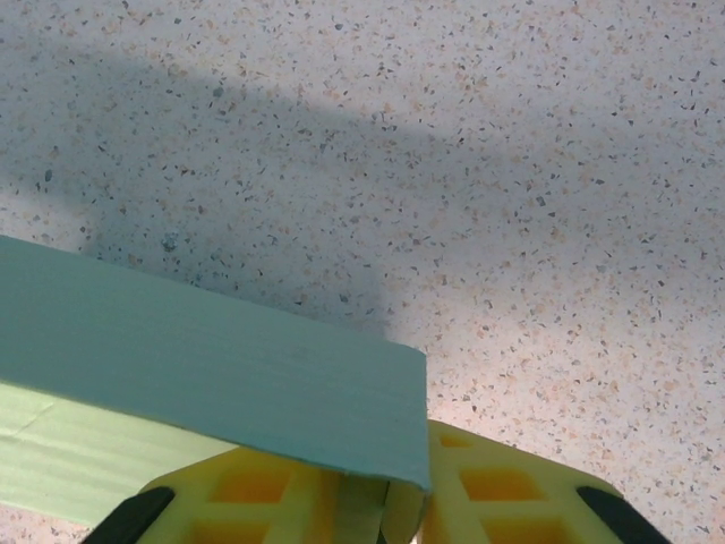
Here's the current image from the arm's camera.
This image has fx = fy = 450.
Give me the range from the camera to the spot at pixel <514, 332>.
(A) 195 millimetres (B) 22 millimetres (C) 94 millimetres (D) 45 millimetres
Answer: (A) 195 millimetres
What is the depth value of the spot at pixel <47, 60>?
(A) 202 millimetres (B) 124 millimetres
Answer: (A) 202 millimetres
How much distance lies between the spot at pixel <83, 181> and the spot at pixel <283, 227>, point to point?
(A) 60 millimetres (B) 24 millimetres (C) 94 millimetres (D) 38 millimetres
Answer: (C) 94 millimetres
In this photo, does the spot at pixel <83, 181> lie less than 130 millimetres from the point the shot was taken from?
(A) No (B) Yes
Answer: (A) No
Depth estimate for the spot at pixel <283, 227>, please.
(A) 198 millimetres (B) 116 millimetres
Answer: (A) 198 millimetres
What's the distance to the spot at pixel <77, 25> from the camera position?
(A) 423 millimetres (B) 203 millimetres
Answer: (B) 203 millimetres
